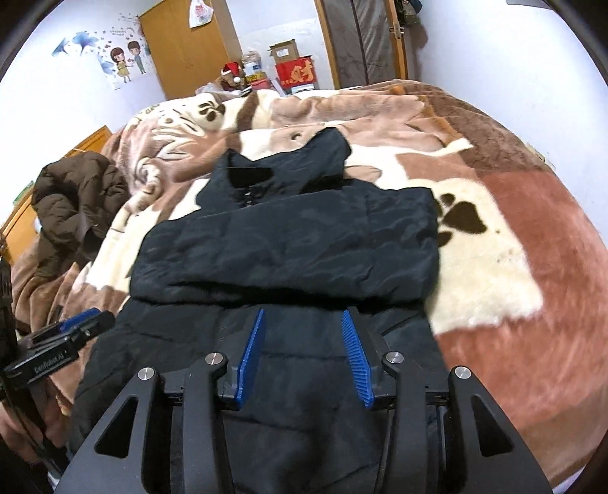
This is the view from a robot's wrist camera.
What is the distance between the camera and pixel (x=325, y=238)? Round it.
Somewhere near 0.25 m.
Find the distance between pixel (x=489, y=212) and the camera. Round it.
Around 0.28 m.
I want the depth gap: how far behind pixel (x=287, y=311) is pixel (x=359, y=65)? Round it.
About 1.90 m.
what depth is pixel (x=343, y=198) at
Round it.
Around 0.29 m.
Measure pixel (x=359, y=65) to pixel (x=343, y=198), straight line. Round it.
Somewhere around 3.05 m.
Tell me the distance between the camera and pixel (x=495, y=293). Round it.
The camera is 0.21 m from pixel (x=495, y=293).
